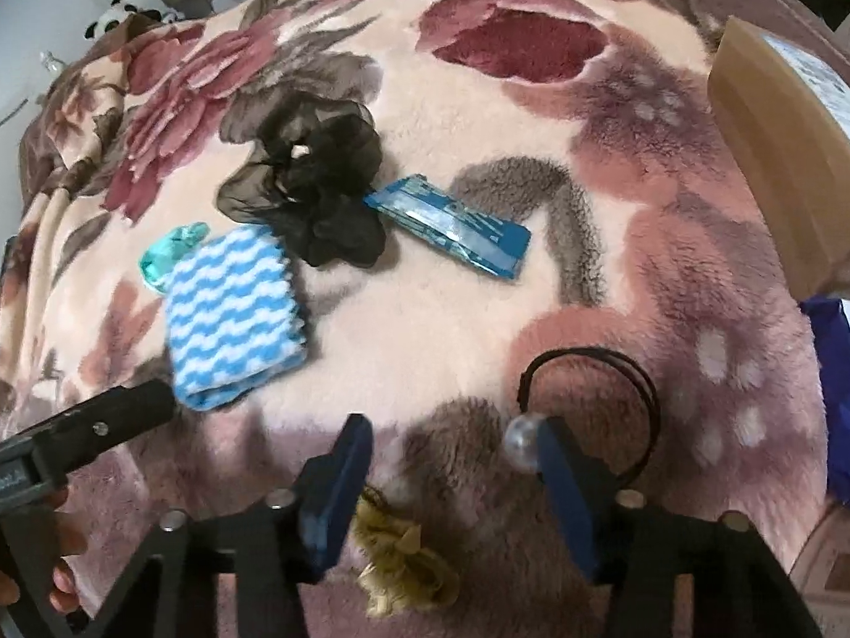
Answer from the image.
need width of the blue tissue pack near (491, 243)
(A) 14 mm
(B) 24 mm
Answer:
B
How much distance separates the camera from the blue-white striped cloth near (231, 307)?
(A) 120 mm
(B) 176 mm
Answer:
B
